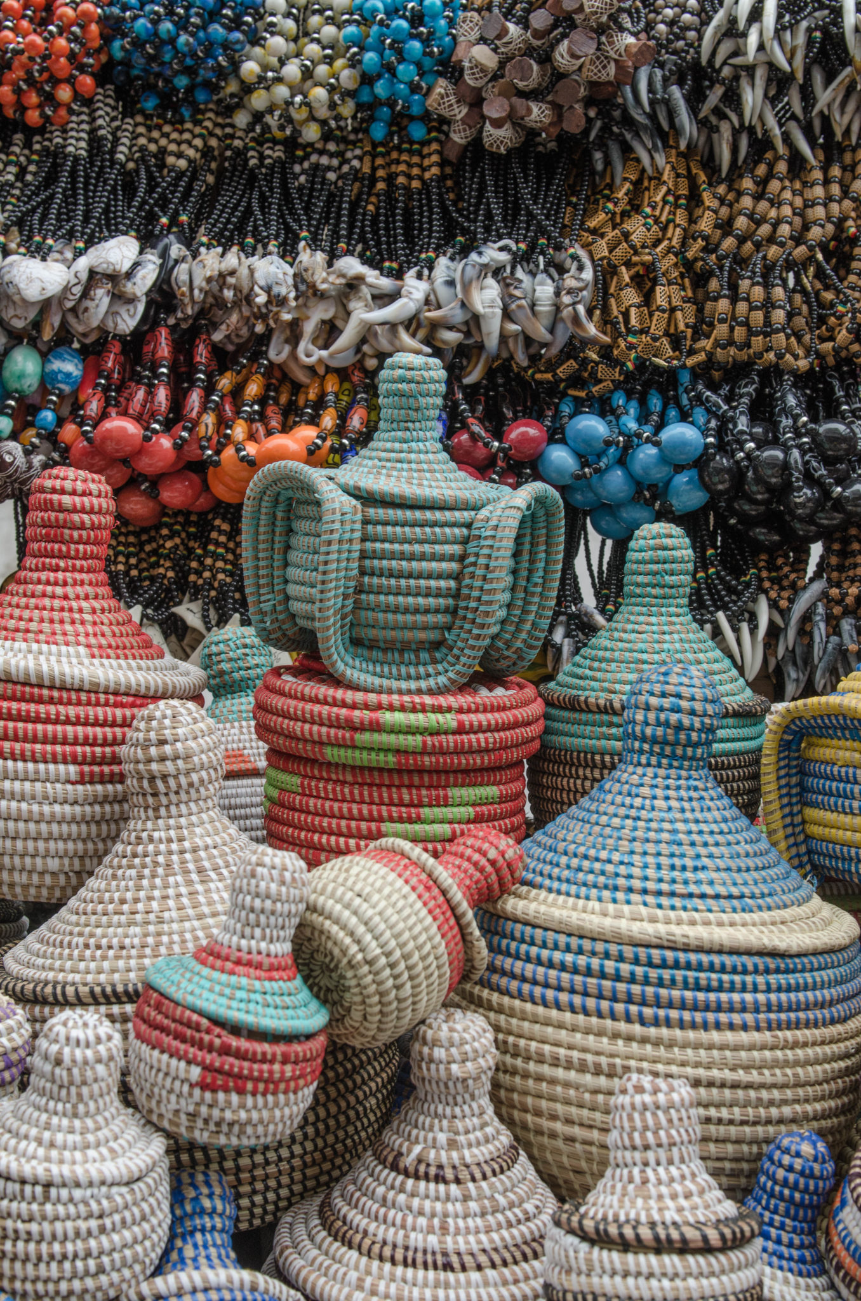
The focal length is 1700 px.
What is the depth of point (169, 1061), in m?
1.064
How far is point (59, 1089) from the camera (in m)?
1.053
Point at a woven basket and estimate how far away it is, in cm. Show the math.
Pixel: (402, 553)
Endpoints: (244, 514), (555, 592)
Size in pixels = √((555 - 244)² + (592 - 514)²) = 321 px
Physical size ≈ 24.7 cm
Depth = focal length · physical size / size in pixels = 1700 · 24.7 / 321 = 130.8 cm
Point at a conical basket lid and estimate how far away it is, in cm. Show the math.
Pixel: (651, 625)
Endpoints: (616, 695), (687, 539)
Size in pixels = √((687 - 616)² + (695 - 539)²) = 171 px
Physical size ≈ 14.6 cm
Depth = focal length · physical size / size in pixels = 1700 · 14.6 / 171 = 145.1 cm
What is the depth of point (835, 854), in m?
1.381
